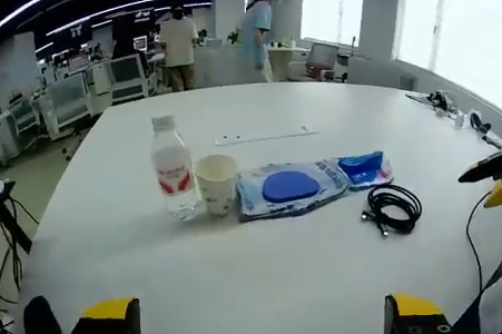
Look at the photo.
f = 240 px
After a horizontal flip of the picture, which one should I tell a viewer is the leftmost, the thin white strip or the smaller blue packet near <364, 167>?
The smaller blue packet
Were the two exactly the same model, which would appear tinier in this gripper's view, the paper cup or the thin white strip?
The thin white strip
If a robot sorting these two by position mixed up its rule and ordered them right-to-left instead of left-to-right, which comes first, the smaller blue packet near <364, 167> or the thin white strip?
The smaller blue packet
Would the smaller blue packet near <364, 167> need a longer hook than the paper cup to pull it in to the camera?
Yes
